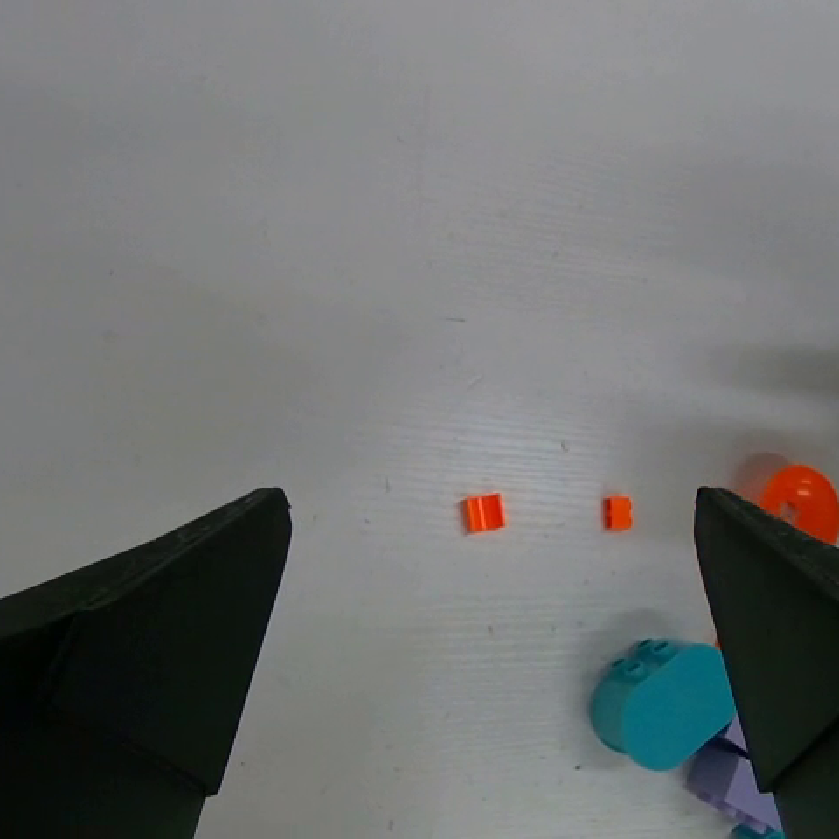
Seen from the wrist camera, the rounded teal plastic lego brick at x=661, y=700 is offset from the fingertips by 69 millimeters to the right.
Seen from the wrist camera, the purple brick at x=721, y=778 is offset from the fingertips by 98 millimeters to the right.
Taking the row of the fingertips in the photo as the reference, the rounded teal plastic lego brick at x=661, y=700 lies below it.
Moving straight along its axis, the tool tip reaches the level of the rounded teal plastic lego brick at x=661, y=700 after 12 millimeters.
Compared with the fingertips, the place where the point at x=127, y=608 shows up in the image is lower.
